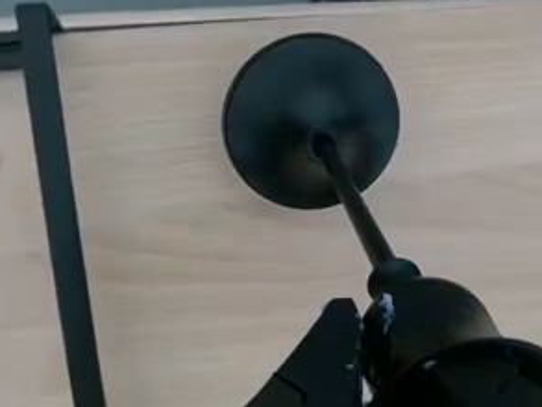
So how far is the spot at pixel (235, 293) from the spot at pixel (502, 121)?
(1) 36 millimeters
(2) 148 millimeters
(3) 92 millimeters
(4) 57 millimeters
(2) 148 millimeters

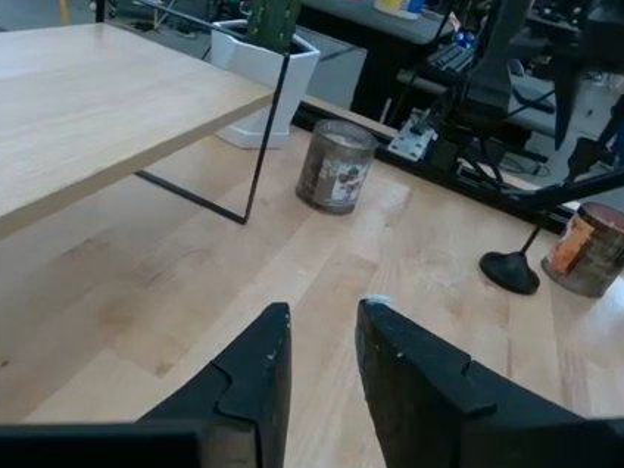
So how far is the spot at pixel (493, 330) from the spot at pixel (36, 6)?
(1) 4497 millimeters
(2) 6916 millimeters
(1) 4497 millimeters

